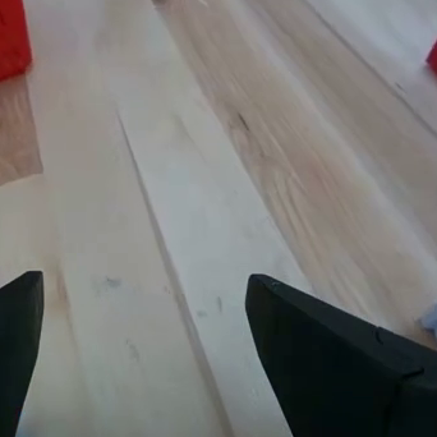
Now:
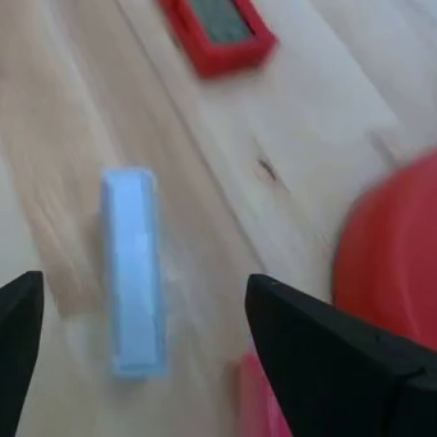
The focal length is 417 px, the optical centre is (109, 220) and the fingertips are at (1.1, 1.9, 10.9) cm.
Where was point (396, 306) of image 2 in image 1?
out of view
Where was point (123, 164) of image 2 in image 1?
out of view
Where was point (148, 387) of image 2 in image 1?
out of view
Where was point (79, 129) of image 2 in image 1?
[370, 214]
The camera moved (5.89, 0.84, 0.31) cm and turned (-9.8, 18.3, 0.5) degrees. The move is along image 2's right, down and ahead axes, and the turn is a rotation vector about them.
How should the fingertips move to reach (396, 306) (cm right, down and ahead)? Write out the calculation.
Match in image 1: out of view, so can't triangulate
Estimated depth ≈ 13.3 cm
Right of the camera ≈ 9.3 cm
Down from the camera ≈ 2.8 cm
Offset = (right, down, depth) − fingertips = (9.3, 2.8, 13.3) − (1.1, 1.9, 10.9) = (8.2, 0.9, 2.4) cm
Would the fingertips close on that exact spot? no
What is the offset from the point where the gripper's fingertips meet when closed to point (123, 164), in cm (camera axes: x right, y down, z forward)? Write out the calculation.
Match in image 1: out of view, so can't triangulate
Estimated depth ≈ 17.1 cm
Right of the camera = (x − centre x) × depth / focal length = (123 − 109) × 17.1 / 417 = 0.6 cm
Down from the camera = (y − centre y) × depth / focal length = (164 − 220) × 17.1 / 417 = -2.3 cm
Offset = (right, down, depth) − fingertips = (0.6, -2.3, 17.1) − (1.1, 1.9, 10.9) = (-0.5, -4.2, 6.2) cm
Would the fingertips close on that exact spot? no
